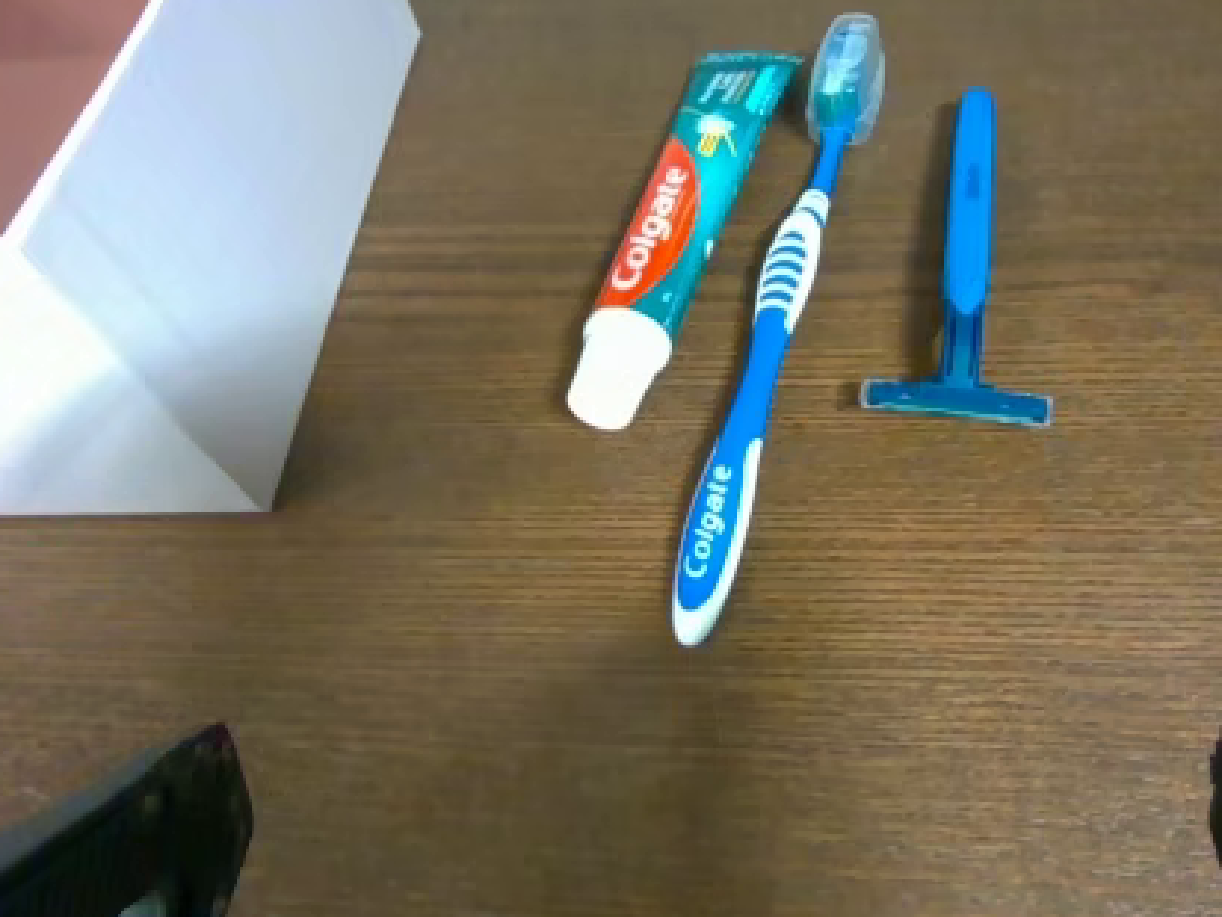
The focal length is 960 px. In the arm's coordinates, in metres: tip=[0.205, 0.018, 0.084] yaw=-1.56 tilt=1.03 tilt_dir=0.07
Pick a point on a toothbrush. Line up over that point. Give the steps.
Toothbrush: pixel (847, 69)
Going straight down, the gripper lands at: (752, 913)
Gap right in the image ≈ 0.033 m
Gap up in the image ≈ 0.211 m
Image right, in the arm's axes = (cos(yaw), sin(yaw)) = (cos(-1.56), sin(-1.56)) = (0.011, -1.000)
Image up, in the arm's axes = (-sin(yaw), cos(yaw)) = (1.000, 0.011)
Move = gap right × image right + gap up × image up = 0.033 × (0.011, -1.000) + 0.211 × (1.000, 0.011) = (0.211, -0.031) m
Goal = tip + move = (0.205, 0.018) + (0.211, -0.031) = (0.416, -0.013) m
Length of the move = √(0.211² + (-0.031)²) = 0.213 m
Lined up to begin with (within 0.02 m)? 0.213 ≥ 0.02, so no
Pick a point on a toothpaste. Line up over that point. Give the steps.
Toothpaste: pixel (744, 78)
Going straight down, the gripper lands at: (752, 913)
Gap right in the image ≈ 0.003 m
Gap up in the image ≈ 0.223 m
Image right, in the arm's axes = (cos(yaw), sin(yaw)) = (cos(-1.56), sin(-1.56)) = (0.011, -1.000)
Image up, in the arm's axes = (-sin(yaw), cos(yaw)) = (1.000, 0.011)
Move = gap right × image right + gap up × image up = 0.003 × (0.011, -1.000) + 0.223 × (1.000, 0.011) = (0.223, -0.001) m
Goal = tip + move = (0.205, 0.018) + (0.223, -0.001) = (0.428, 0.017) m
Length of the move = √(0.223² + (-0.001)²) = 0.223 m
Lined up to begin with (within 0.02 m)? 0.223 ≥ 0.02, so no
